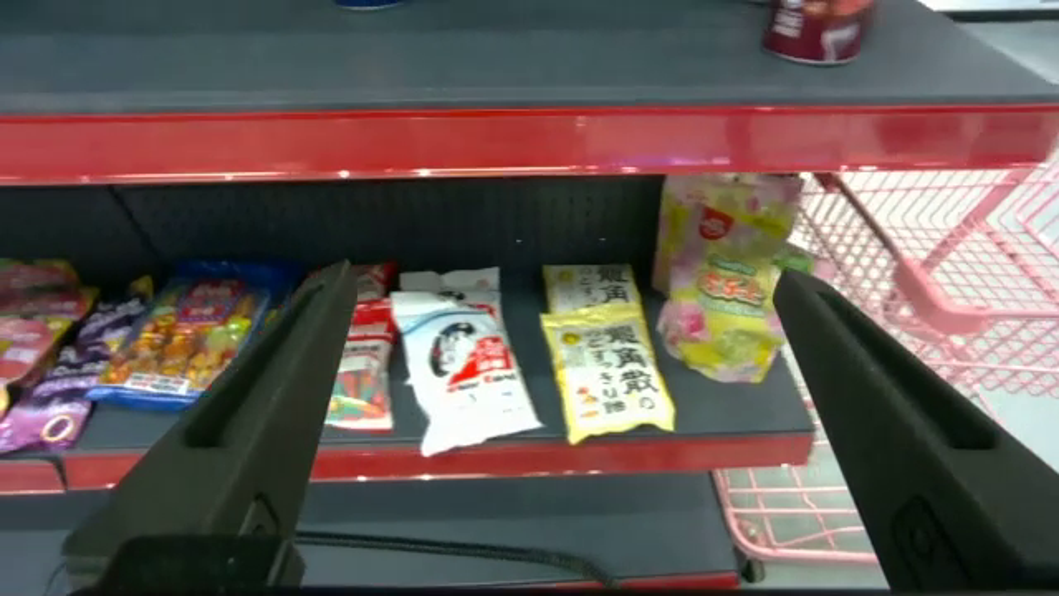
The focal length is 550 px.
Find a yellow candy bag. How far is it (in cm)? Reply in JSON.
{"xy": [613, 386], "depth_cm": 62.3}
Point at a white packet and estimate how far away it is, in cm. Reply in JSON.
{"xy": [465, 374], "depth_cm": 61.2}
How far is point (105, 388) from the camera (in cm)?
61.3
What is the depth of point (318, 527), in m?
0.906
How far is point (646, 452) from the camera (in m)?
0.610
